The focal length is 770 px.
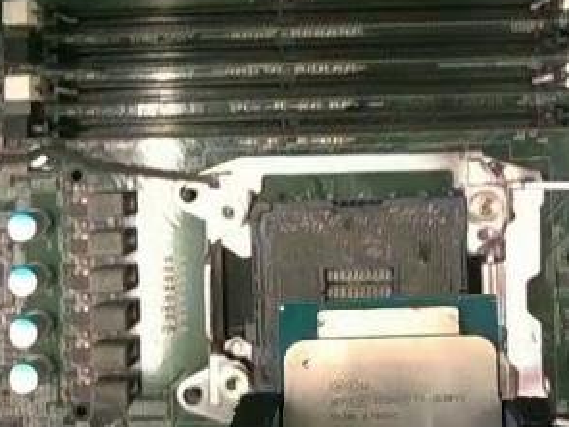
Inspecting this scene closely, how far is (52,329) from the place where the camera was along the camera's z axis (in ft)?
0.733

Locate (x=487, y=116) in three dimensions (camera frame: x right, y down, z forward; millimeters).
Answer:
(56, -27, 206)

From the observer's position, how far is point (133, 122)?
21.6 centimetres

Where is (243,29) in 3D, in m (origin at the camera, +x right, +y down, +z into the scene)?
(-0.012, -0.051, 0.211)

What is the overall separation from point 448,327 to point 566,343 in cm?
7.0

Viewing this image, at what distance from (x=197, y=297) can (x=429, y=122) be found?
81 mm

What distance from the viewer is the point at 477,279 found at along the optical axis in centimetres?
20.5

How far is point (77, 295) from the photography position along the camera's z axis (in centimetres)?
22.2

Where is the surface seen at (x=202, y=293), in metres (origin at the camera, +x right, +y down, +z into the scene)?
(-0.022, 0.022, 0.218)

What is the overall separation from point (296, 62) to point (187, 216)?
0.053 metres

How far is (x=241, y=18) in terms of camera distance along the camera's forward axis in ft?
0.692

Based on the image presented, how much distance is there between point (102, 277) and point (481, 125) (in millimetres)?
111

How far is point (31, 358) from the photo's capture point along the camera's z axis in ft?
0.723

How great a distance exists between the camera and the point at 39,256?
0.222 metres

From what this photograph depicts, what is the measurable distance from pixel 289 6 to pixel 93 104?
0.201 ft

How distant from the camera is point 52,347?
0.224 metres

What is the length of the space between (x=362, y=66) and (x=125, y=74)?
0.066 m

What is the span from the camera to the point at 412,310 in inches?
6.32
